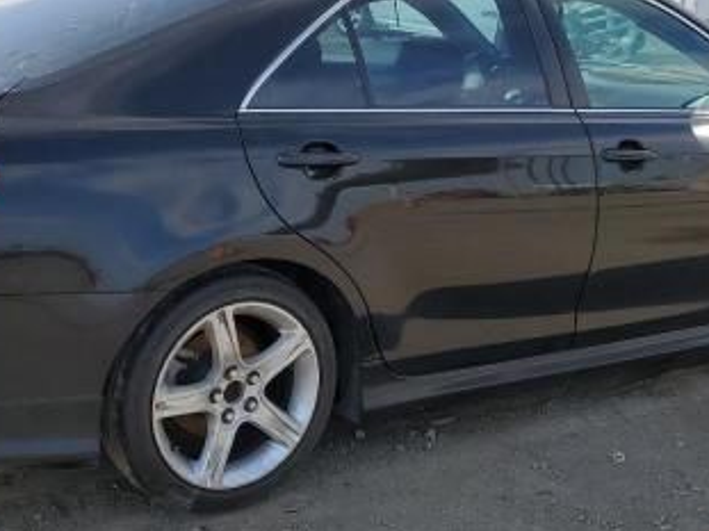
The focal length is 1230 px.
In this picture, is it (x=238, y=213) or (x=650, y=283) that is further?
(x=650, y=283)

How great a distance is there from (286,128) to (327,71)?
10.7 inches

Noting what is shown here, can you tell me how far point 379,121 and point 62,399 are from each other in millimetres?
1248

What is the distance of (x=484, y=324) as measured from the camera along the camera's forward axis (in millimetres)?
3960

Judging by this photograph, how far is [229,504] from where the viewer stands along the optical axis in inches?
138

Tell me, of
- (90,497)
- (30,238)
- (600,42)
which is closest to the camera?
(30,238)

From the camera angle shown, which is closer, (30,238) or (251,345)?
(30,238)

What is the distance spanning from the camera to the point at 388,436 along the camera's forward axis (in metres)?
4.12

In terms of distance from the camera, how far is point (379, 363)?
374 centimetres

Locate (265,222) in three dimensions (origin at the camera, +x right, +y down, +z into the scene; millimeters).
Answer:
(-243, -118, 3341)

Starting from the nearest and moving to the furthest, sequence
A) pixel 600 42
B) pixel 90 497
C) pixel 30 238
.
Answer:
pixel 30 238, pixel 90 497, pixel 600 42

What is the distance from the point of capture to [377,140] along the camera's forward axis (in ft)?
11.9

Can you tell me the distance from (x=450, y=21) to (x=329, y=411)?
1.30 m

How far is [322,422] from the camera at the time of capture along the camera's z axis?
367cm

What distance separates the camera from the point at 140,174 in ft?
10.3

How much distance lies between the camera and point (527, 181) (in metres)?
3.94

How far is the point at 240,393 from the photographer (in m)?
3.47

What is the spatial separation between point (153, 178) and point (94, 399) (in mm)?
597

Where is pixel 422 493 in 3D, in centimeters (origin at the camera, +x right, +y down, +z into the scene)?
(21, 69, 373)

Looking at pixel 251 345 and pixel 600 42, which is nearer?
pixel 251 345

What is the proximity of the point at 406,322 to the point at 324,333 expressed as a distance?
0.99ft

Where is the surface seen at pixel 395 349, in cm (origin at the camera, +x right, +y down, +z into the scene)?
(12, 26, 376)

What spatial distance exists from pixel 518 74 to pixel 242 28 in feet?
3.40
